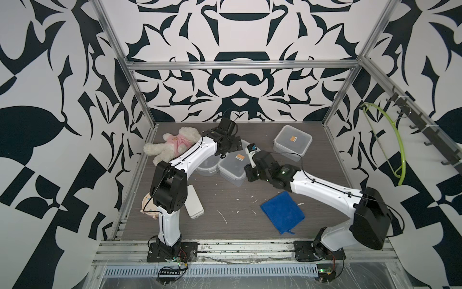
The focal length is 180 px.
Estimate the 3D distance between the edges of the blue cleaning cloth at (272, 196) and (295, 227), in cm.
16.3
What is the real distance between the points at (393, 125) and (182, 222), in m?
0.965
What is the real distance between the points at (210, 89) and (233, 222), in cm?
73.0
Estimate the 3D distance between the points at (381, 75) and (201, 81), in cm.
86.3
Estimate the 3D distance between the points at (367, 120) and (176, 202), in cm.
92.4
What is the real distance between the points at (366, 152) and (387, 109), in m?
0.226
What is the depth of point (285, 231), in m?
0.802
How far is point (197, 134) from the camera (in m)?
1.074
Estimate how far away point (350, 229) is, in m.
0.488
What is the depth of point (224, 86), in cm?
106.7
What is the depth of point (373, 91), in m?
0.871
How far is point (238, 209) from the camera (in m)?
0.867
